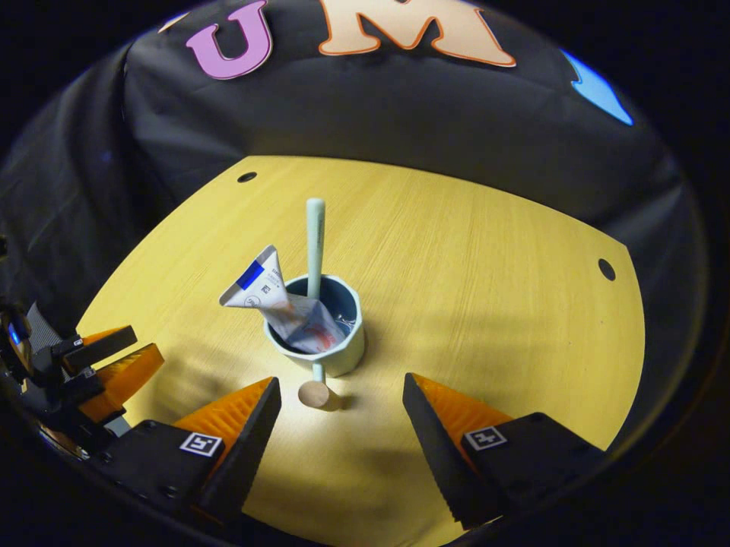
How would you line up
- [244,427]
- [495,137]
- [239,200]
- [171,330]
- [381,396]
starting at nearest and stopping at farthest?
[244,427] < [381,396] < [171,330] < [495,137] < [239,200]

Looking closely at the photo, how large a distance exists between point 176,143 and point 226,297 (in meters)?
0.82

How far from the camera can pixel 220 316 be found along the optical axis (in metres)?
0.28

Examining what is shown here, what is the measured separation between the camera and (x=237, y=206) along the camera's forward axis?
0.43 meters

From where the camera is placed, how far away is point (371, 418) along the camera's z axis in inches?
7.99

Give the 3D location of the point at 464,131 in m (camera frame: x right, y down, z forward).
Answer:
(0.202, -0.312, 0.371)

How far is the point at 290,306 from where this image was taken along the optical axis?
0.15 metres

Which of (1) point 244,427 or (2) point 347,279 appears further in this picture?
(2) point 347,279

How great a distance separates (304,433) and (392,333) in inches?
6.20

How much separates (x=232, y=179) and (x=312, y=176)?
22.8cm

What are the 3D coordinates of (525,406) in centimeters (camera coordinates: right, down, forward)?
(18.5, 16.3, 18.7)

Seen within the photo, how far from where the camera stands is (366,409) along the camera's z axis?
8.23 inches

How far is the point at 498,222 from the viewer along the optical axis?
0.36 meters

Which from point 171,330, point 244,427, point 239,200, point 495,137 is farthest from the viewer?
point 239,200

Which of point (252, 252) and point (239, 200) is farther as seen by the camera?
point (239, 200)

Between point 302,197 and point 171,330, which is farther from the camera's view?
point 302,197

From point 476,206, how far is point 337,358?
14.81 inches

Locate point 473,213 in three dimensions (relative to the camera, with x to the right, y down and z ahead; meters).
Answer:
(0.188, -0.118, 0.380)

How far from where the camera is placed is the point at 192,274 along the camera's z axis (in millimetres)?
327

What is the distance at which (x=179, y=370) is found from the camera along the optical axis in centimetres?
22.9

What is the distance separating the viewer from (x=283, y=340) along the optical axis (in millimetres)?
174

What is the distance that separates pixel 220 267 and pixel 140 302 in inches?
7.35

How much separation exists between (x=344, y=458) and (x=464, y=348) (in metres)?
0.18
